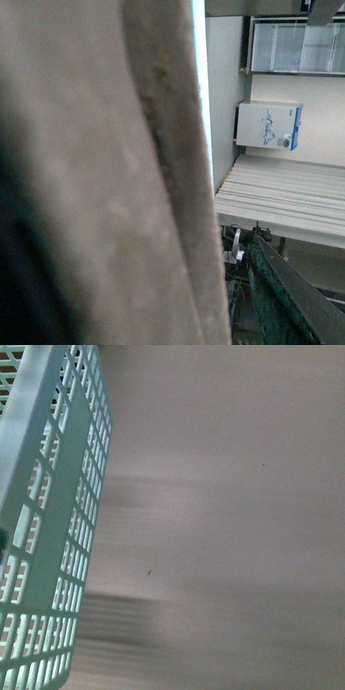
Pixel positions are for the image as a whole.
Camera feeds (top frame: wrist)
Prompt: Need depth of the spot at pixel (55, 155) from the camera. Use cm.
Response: Looks like 7.3 centimeters.

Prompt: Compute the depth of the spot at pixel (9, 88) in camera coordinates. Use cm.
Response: The spot at pixel (9, 88) sits about 7.1 centimeters away.

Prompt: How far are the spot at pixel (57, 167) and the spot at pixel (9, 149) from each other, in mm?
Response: 11 millimeters

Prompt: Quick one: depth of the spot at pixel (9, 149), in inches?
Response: The spot at pixel (9, 149) sits about 2.8 inches away.

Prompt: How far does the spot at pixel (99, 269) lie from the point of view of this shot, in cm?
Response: I'd estimate 7.5 centimeters.

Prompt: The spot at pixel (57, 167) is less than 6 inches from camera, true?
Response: Yes

